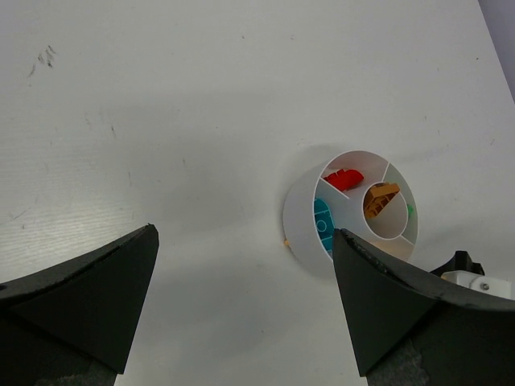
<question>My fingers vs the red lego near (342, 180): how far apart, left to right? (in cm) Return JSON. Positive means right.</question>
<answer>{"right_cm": 10.9}</answer>
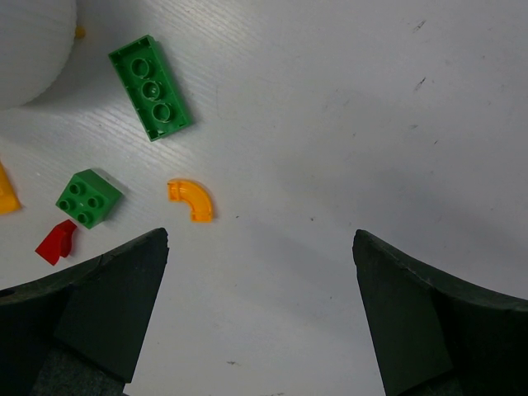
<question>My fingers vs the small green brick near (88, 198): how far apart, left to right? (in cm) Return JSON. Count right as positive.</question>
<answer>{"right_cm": -12.9}</answer>
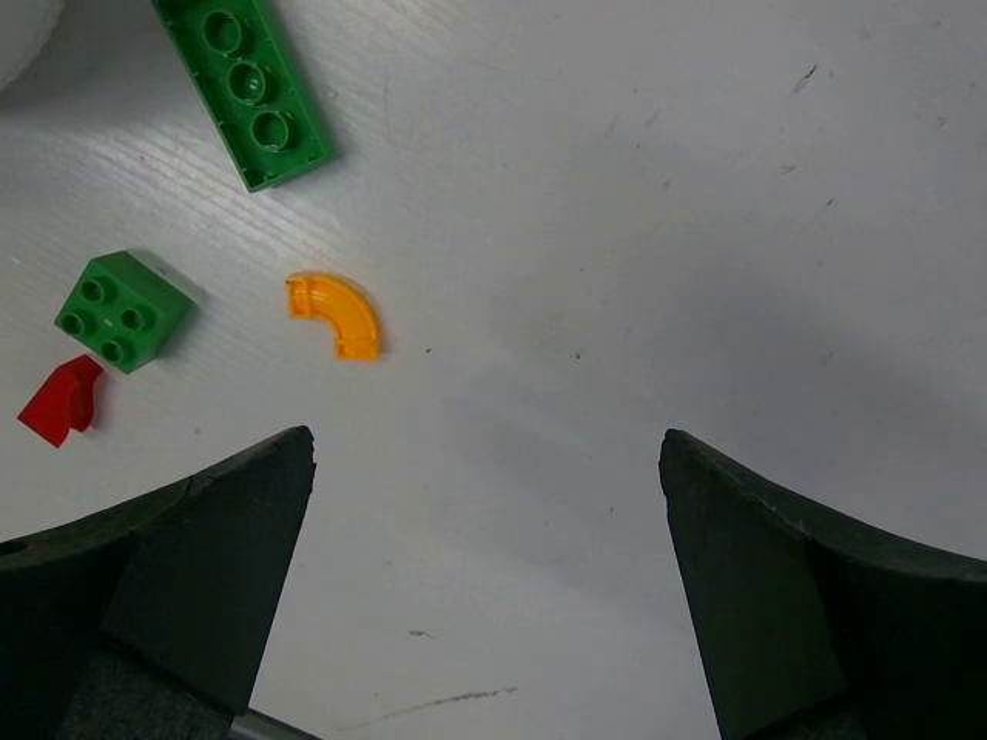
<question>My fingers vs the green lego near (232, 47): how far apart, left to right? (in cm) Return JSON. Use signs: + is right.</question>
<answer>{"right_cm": -8.4}</answer>
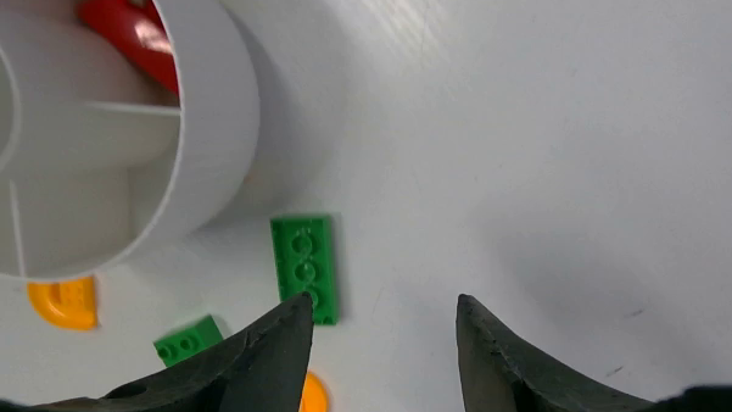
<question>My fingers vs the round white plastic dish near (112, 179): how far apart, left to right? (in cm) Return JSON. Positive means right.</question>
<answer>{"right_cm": -14.0}</answer>
